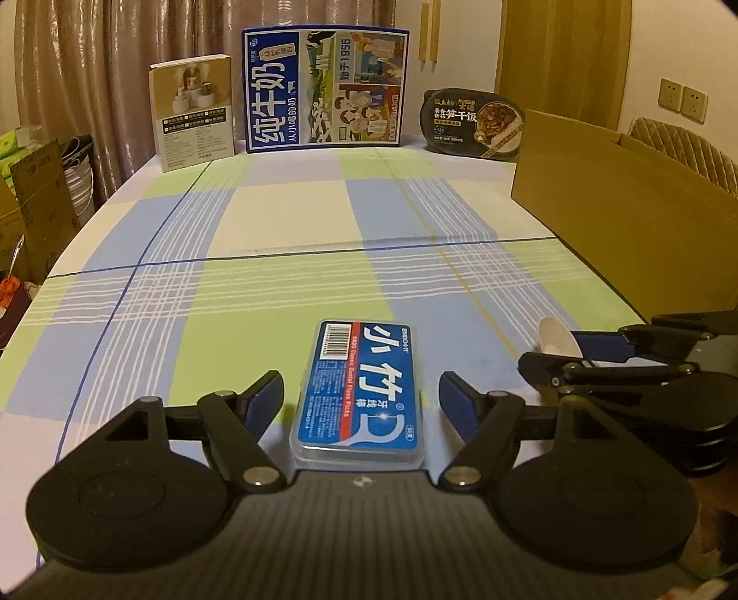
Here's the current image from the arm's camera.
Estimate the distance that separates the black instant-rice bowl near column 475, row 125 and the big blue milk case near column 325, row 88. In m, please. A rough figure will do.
0.27 m
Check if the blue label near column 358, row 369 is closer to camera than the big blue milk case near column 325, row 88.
yes
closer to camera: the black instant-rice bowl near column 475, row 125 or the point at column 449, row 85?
the black instant-rice bowl near column 475, row 125
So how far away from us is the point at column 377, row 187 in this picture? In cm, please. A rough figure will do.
43 cm
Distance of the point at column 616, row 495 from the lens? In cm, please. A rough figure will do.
4 cm
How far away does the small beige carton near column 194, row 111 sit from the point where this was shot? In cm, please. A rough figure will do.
45 cm
